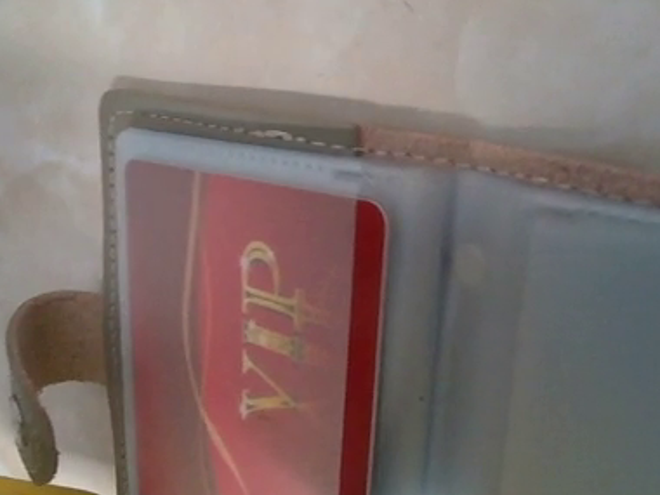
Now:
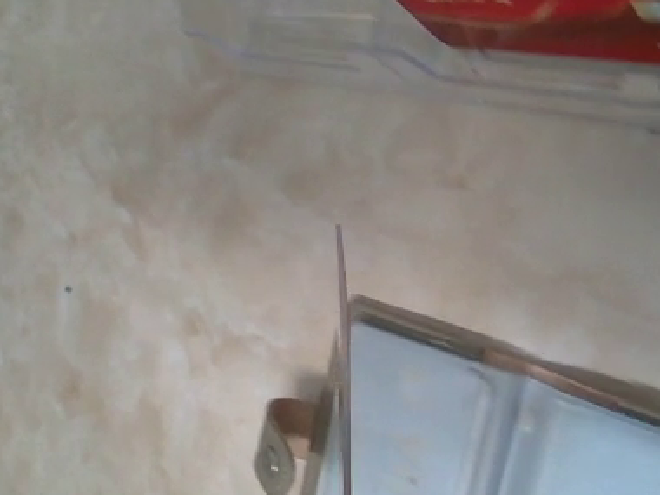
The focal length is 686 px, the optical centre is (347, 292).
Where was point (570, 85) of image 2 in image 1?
out of view
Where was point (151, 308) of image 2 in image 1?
out of view
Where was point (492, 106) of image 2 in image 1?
out of view
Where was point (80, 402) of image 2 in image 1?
out of view
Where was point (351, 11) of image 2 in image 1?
out of view
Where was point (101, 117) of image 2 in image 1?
out of view
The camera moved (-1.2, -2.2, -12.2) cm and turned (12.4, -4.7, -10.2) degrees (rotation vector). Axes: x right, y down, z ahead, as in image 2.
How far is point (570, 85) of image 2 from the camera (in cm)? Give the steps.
Same point in image 1: out of view, so can't triangulate
Depth by eye ≈ 19.1 cm
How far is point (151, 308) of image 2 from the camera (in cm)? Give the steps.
Same point in image 1: out of view, so can't triangulate
Depth by eye ≈ 32.6 cm
